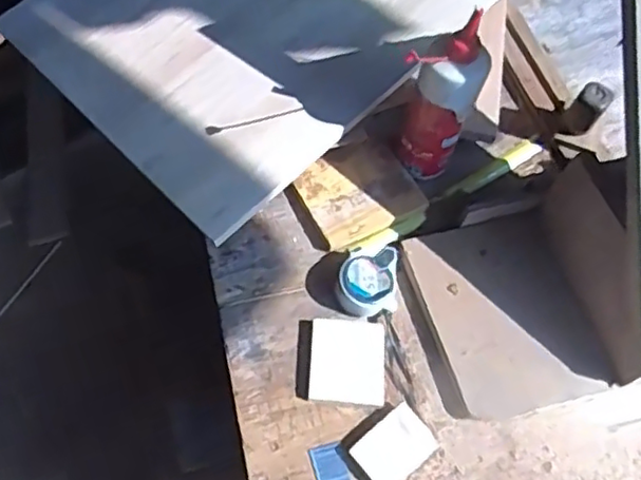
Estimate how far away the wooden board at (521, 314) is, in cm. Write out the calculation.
Edges: (479, 224), (530, 412)
Actual span ≈ 20.2 cm
Apparent span = sqrt((530 - 479)^2 + (412 - 224)^2) = 195 px
Focal length ≈ 650 px
Depth = focal length * actual span / apparent span = 650 * 20.2 / 195 = 67.3 cm
